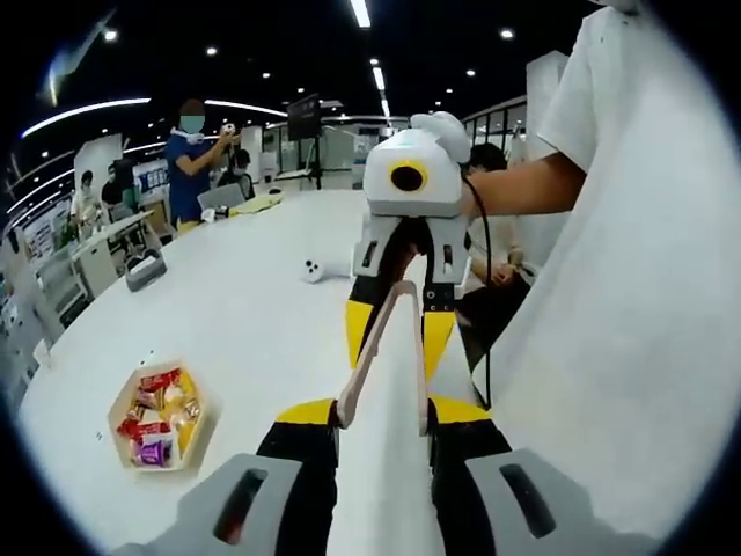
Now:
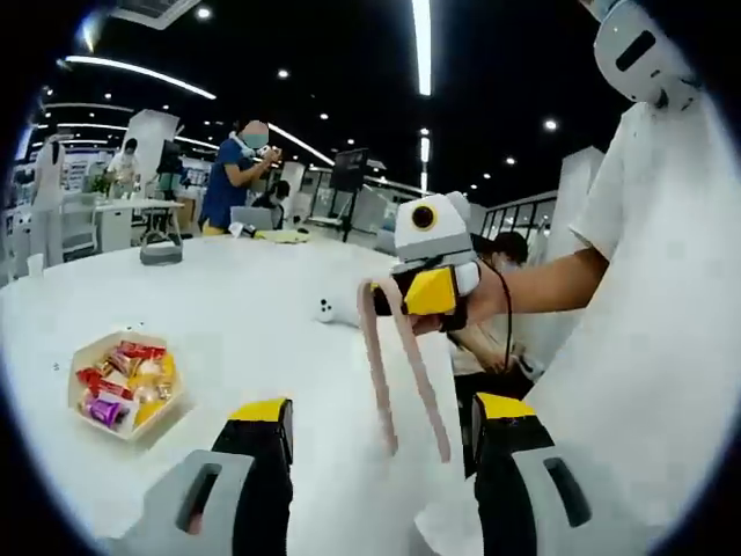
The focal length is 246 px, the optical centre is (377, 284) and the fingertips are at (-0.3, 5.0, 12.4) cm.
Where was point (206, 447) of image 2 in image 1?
[250, 451]
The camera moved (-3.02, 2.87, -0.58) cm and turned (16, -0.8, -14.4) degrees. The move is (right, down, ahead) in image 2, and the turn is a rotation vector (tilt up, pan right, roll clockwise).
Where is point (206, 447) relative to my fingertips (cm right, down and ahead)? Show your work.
Match in image 1: (250, 451)
Lens distortion: too large to triangulate
Depth by eye ≈ 17.7 cm
Right of the camera ≈ -19.0 cm
Down from the camera ≈ 18.1 cm
Offset = (right, down, depth) − fingertips = (-19.0, 18.1, 17.7) − (-0.3, 5.0, 12.4) = (-18.7, 13.1, 5.3) cm
Between the fingers? no
